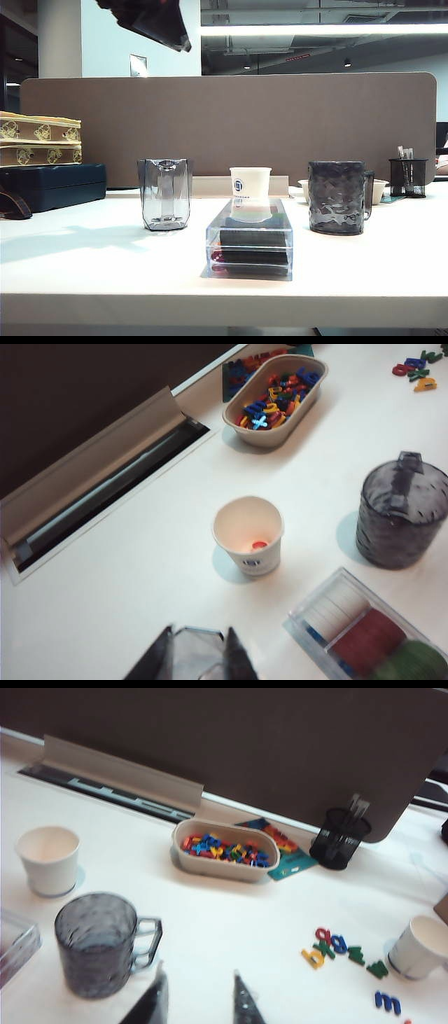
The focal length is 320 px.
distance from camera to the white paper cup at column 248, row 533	0.373 m
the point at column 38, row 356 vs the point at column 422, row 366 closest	The point at column 38, row 356
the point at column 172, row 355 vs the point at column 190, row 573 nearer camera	The point at column 190, row 573
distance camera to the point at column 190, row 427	0.570 m
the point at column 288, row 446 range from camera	0.488 m
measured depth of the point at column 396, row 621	0.286 m
